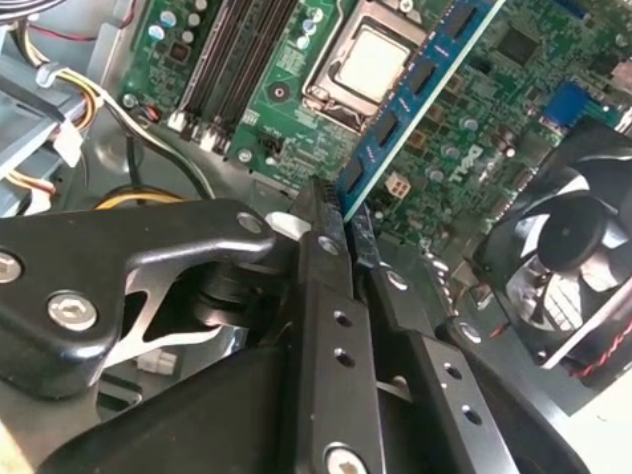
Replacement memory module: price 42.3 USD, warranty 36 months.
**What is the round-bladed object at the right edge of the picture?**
It is a computer cooling fan.

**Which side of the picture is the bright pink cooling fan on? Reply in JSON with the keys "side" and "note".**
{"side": "right", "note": "The cooling fan is black, not bright pink."}

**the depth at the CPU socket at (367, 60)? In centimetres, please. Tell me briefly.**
Roughly 29 cm from the viewpoint.

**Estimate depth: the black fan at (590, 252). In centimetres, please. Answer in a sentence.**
I'd estimate 23 cm.

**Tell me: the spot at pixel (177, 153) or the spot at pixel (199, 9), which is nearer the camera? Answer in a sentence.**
The spot at pixel (199, 9) is in front.

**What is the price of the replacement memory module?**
42.3 USD

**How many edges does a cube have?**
12 edges

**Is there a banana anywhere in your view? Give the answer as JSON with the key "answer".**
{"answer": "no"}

